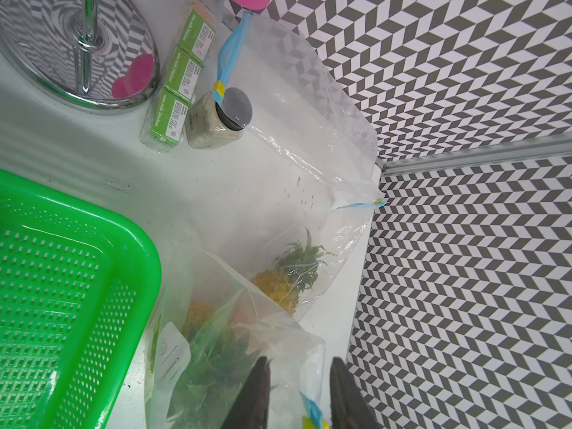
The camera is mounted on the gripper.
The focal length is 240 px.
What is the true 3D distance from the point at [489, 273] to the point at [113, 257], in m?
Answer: around 0.728 m
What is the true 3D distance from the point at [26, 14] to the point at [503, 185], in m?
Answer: around 0.843 m
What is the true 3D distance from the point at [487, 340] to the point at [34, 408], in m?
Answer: around 0.775 m
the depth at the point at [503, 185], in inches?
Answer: around 22.1 in
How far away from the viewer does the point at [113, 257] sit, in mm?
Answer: around 301 mm
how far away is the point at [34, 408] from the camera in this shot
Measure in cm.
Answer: around 26.1 cm
